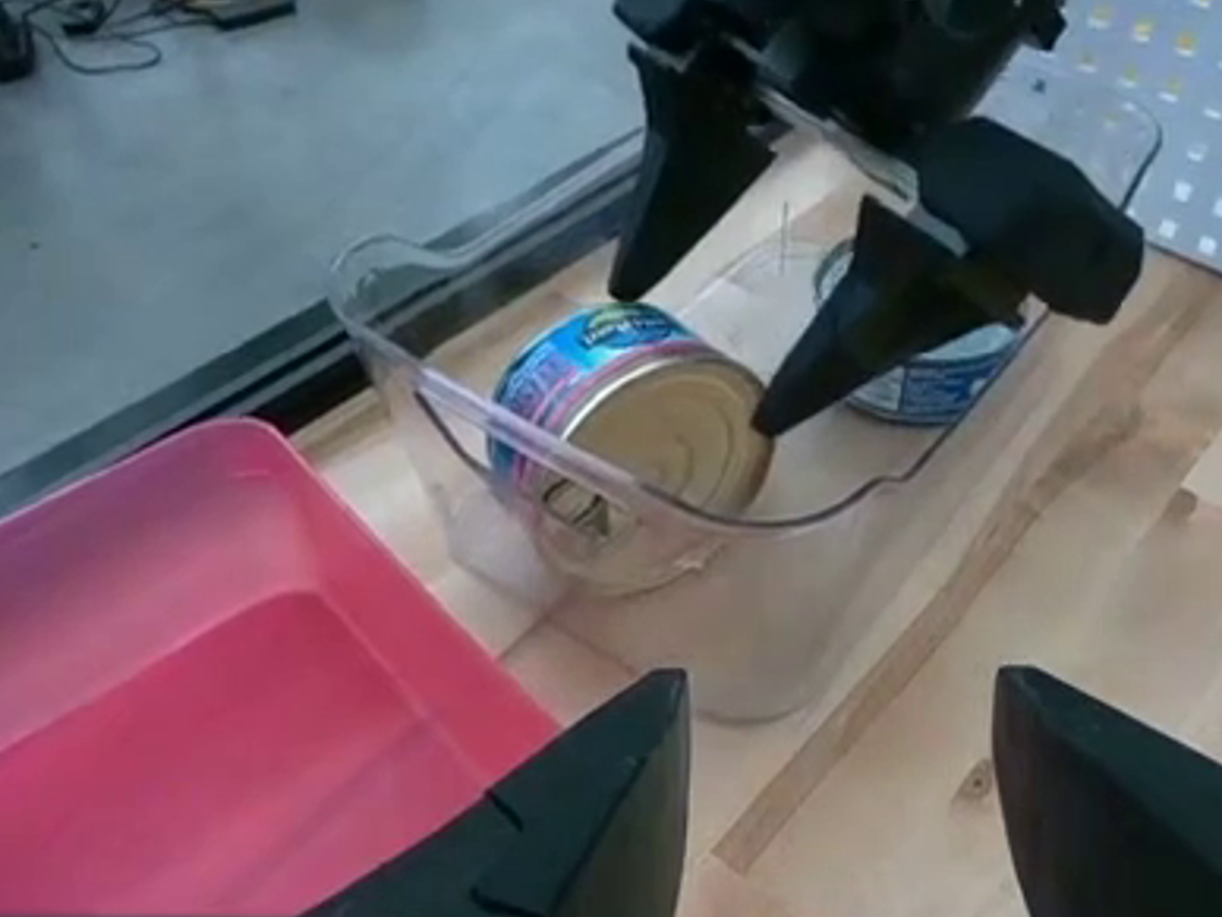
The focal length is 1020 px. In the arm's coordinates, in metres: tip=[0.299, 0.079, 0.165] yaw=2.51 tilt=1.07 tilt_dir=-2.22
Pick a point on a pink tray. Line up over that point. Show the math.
Pink tray: at (86, 735)
Spot straight below the gripper: below the picture
Gap right in the picture ≈ -0.204 m
Gap up in the picture ≈ 0.095 m
Picture right, in the arm's axes = (cos(yaw), sin(yaw)) = (cos(2.51), sin(2.51)) = (-0.807, 0.590)
Picture up, in the arm's axes = (-sin(yaw), cos(yaw)) = (-0.590, -0.807)
Move = gap right × picture right + gap up × picture up = -0.204 × (-0.807, 0.590) + 0.095 × (-0.590, -0.807) = (0.109, -0.197) m
Target = tip + move = (0.299, 0.079) + (0.109, -0.197) = (0.408, -0.118) m
Length of the move = √(0.109² + (-0.197)²) = 0.225 m
Lined up already (within 0.02 m)? 0.225 ≥ 0.02, so no
